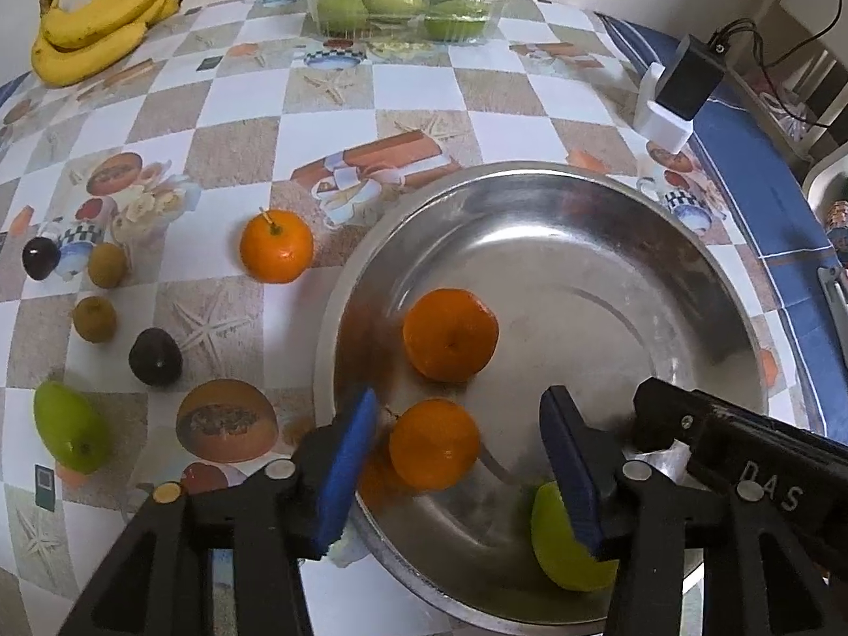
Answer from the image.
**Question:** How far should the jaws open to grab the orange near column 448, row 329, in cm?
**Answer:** 3.9 cm, roughly.

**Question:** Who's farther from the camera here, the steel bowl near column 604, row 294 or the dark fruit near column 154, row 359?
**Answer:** Looks like the steel bowl.

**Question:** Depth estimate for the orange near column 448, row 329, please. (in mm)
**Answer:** Close to 161 mm.

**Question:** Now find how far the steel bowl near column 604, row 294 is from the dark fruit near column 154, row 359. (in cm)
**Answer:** About 23.7 cm, straight-line.

